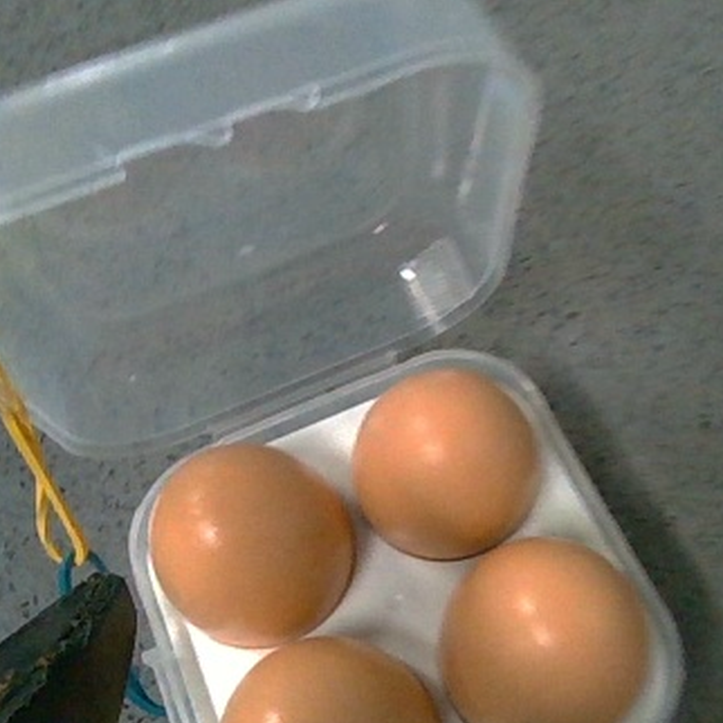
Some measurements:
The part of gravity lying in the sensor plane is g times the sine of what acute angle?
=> 30 degrees
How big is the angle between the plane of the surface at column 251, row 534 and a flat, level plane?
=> 31 degrees
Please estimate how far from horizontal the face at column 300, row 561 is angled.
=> 52 degrees
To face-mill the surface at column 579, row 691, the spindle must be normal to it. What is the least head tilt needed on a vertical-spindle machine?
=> 40 degrees
